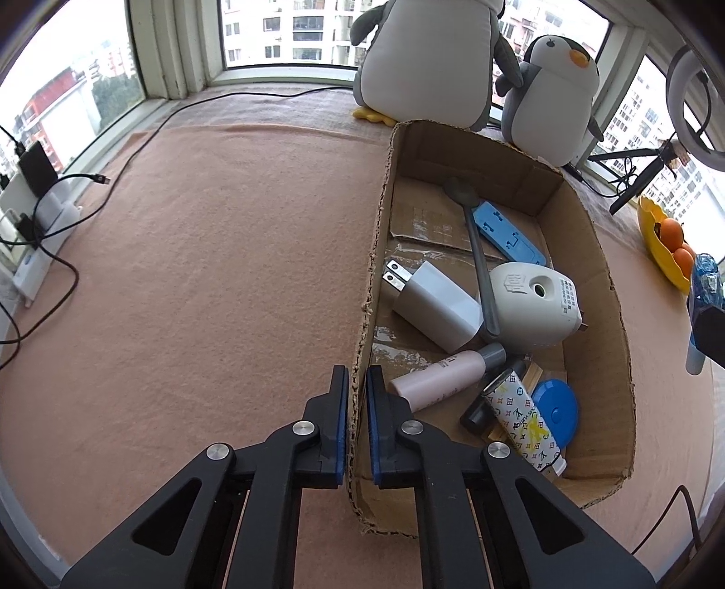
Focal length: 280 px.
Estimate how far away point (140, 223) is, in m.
0.19
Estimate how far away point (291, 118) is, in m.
0.29
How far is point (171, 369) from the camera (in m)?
0.14
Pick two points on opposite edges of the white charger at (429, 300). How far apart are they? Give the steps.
Real size ≈ 3.4 cm
Opposite edges: (411, 324), (448, 277)
Size in pixels = √((448 - 411)² + (324 - 277)²) = 60 px
